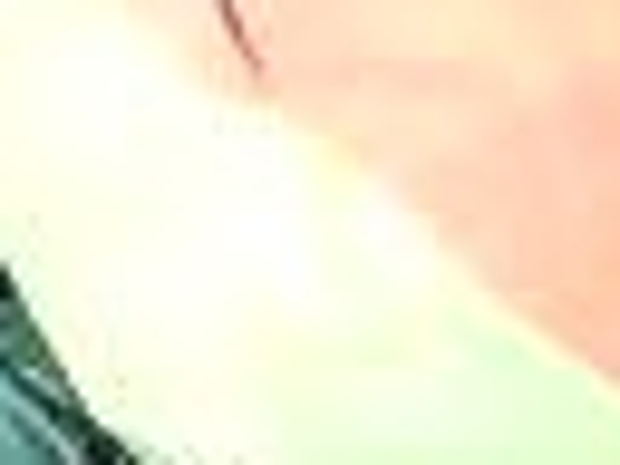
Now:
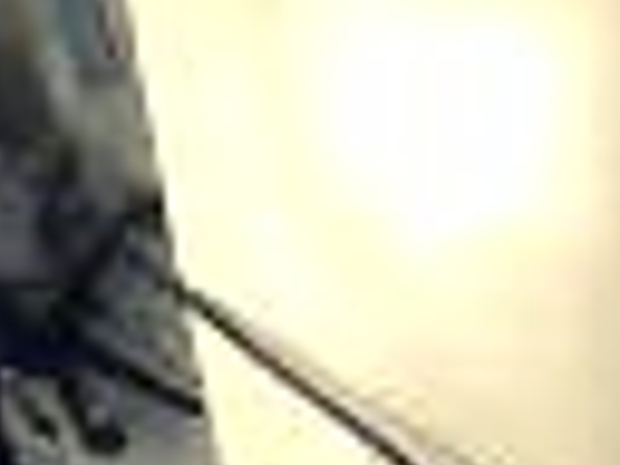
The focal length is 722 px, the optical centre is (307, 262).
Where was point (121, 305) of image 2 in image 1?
hidden
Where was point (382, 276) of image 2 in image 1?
[196, 411]
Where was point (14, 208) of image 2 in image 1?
hidden
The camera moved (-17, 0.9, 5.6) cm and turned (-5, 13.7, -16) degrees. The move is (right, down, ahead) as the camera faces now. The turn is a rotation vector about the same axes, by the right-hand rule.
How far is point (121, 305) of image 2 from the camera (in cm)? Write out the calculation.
In image 1: hidden, so can't triangulate
Depth by eye ≈ 141.1 cm
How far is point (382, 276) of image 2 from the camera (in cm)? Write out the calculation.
In image 1: (196, 411)
Lens distortion: small
Without the rotation = (196, 411) rotated by (5, -13.7, 16) degrees = (-18, 292)
Disparity in x = -18 - 382 = -400 px
Pixels from centre = -18 - 307 = -325 px
Depth = (focal length × move right - pixels from centre × move ahead) / disparity = (722 × (-17) - (-325) × 5.6) / (-400) = (-12274 - (-1820)) / (-400) = -10454 / (-400) = 26.1 cm
